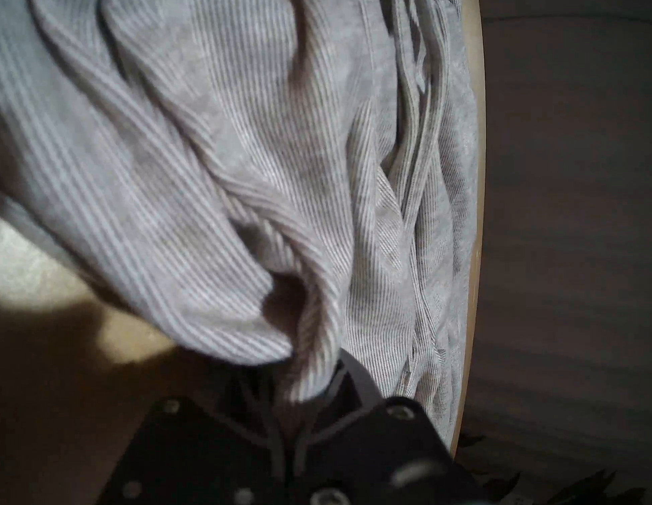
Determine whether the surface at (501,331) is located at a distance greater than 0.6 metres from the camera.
Yes
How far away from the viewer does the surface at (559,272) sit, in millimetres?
About 958 millimetres
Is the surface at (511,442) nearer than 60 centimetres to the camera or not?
No
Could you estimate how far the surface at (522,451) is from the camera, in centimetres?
About 133.5 centimetres
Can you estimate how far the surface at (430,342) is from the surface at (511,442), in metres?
About 1.566 metres
